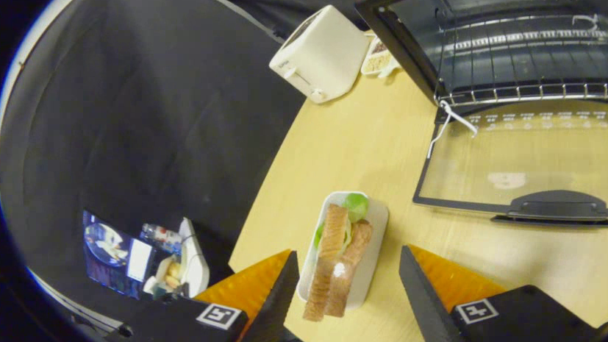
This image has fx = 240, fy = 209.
Between the white pop-up toaster located at column 320, row 54 and the surface at column 498, row 126, the greater distance from the camera belongs to the white pop-up toaster located at column 320, row 54.
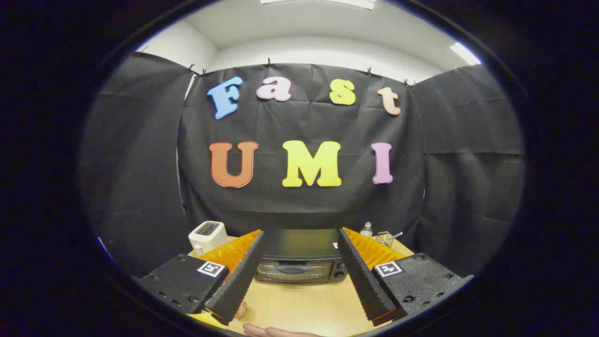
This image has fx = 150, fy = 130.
Between the small bottle located at column 367, row 229 and the black toaster oven located at column 299, row 262, the greater distance from the camera belongs to the small bottle.
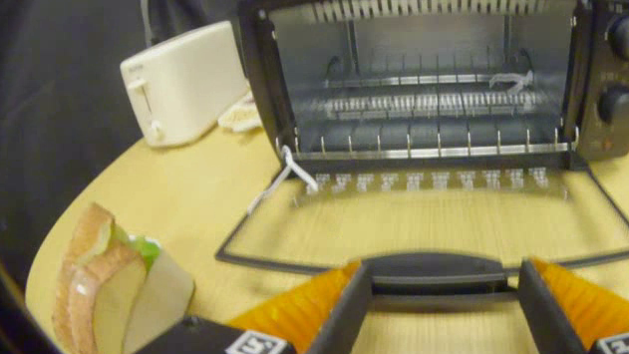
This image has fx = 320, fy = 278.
Between the surface at column 231, row 13 and the surface at column 429, row 332, the greater distance from the camera belongs to the surface at column 231, row 13.
